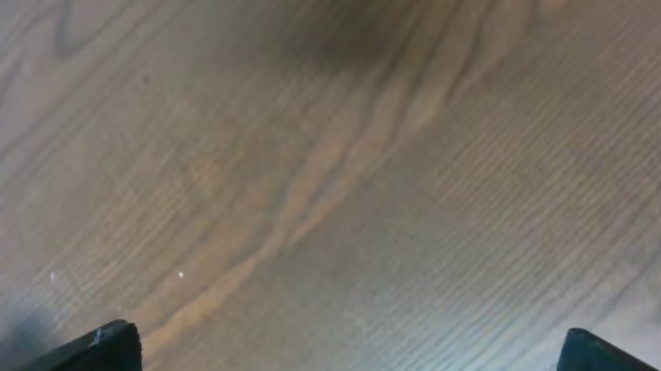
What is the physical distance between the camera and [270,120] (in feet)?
1.038

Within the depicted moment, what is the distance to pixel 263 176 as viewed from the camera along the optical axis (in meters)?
0.316

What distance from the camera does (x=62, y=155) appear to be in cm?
37.0

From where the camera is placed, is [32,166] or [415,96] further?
[32,166]

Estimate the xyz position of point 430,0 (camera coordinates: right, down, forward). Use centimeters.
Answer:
(6.6, -12.2, 28.7)

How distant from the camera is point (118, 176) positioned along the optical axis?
13.89 inches

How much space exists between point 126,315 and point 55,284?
0.246ft

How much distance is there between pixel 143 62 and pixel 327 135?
0.547 ft

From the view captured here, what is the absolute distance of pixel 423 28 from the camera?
0.943ft

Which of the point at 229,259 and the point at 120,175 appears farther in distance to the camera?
the point at 120,175

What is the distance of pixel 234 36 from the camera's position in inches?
12.95

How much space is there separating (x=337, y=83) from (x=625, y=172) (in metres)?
0.189

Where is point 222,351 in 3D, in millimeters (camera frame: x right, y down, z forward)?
(-80, 123, 318)

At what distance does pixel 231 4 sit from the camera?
1.086 feet

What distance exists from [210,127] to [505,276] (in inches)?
9.17

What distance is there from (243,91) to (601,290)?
27.1 cm

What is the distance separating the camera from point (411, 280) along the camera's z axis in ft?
0.922

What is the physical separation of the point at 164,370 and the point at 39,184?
0.632ft

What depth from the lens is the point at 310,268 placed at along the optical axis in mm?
302

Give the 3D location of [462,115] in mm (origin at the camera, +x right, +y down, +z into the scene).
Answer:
(85, -45, 277)

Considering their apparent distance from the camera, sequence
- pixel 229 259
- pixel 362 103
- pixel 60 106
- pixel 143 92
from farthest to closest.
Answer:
1. pixel 60 106
2. pixel 143 92
3. pixel 229 259
4. pixel 362 103

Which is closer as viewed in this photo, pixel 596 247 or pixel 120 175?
pixel 596 247

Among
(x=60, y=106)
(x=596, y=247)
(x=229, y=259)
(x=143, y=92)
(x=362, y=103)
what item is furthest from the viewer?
(x=60, y=106)
